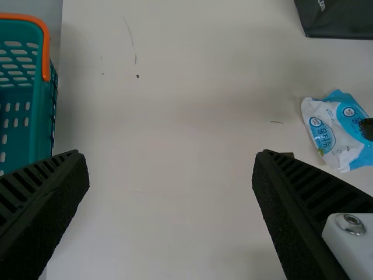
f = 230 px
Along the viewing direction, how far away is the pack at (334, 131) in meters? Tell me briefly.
0.366 m, roughly.

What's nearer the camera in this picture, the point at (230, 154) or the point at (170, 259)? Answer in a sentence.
It looks like the point at (170, 259) is nearer.

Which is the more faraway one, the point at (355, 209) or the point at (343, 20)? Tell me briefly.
the point at (343, 20)

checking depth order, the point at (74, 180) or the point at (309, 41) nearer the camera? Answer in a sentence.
The point at (74, 180) is closer to the camera.

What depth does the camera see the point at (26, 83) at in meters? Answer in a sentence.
That's 0.475 m.

